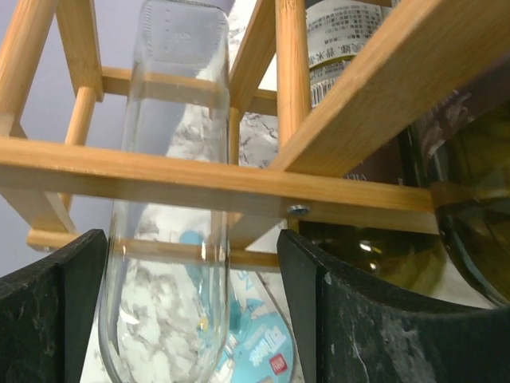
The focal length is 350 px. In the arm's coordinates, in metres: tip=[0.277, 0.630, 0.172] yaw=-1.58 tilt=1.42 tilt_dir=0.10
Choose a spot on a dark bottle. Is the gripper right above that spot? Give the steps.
Dark bottle: at (480, 199)
Spot straight below the gripper: (193, 237)
Gap right in the image ≈ 0.097 m
Gap up in the image ≈ -0.019 m (as if seen from straight overhead; perspective puts the point's pixel above the landing spot)
Image right, in the arm's axes = (cos(yaw), sin(yaw)) = (cos(-1.58), sin(-1.58)) = (-0.009, -1.000)
Image up, in the arm's axes = (-sin(yaw), cos(yaw)) = (1.000, -0.009)
Move = gap right * image right + gap up * image up = 0.097 * (-0.009, -1.000) + (-0.019) * (1.000, -0.009) = (-0.020, -0.097) m
New position = tip + move = (0.277, 0.630) + (-0.020, -0.097) = (0.257, 0.533) m
Distance to move = sqrt((-0.020)^2 + (-0.097)^2) = 0.099 m
Lined up (within 0.02 m)? 0.099 >= 0.02, so no
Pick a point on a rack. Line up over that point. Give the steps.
Rack: at (185, 179)
Spot straight below the gripper: (193, 237)
Gap right in the image ≈ 0.030 m (as if seen from straight overhead; perspective puts the point's pixel left of the landing spot)
Gap up in the image ≈ -0.003 m
Image right, in the arm's axes = (cos(yaw), sin(yaw)) = (cos(-1.58), sin(-1.58)) = (-0.009, -1.000)
Image up, in the arm's axes = (-sin(yaw), cos(yaw)) = (1.000, -0.009)
Move = gap right * image right + gap up * image up = 0.030 * (-0.009, -1.000) + (-0.003) * (1.000, -0.009) = (-0.003, -0.030) m
New position = tip + move = (0.277, 0.630) + (-0.003, -0.030) = (0.274, 0.600) m
Distance to move = sqrt((-0.003)^2 + (-0.030)^2) = 0.030 m
Lined up before the move (within 0.02 m)? 0.030 >= 0.02, so no
